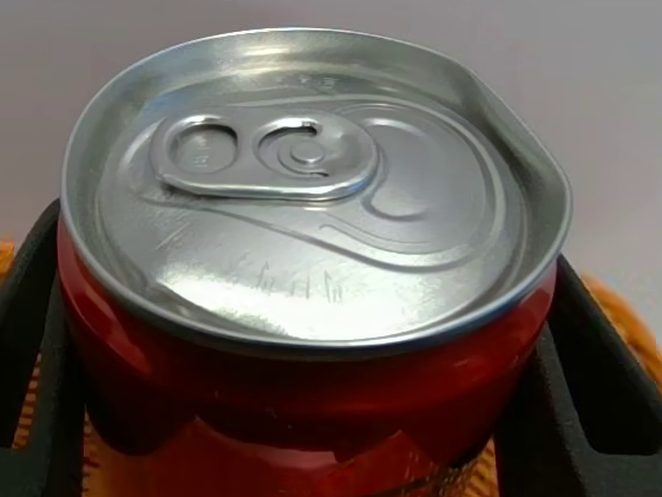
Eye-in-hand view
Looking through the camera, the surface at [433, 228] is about ninety-six millimetres away.
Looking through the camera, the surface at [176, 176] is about ninety-six millimetres away.
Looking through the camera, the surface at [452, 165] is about one hundred five millimetres away.
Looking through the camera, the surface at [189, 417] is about eighty-six millimetres away.
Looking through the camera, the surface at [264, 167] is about one hundred millimetres away.
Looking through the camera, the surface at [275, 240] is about ninety-one millimetres away.
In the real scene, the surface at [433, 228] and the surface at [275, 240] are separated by nineteen millimetres, point to point.
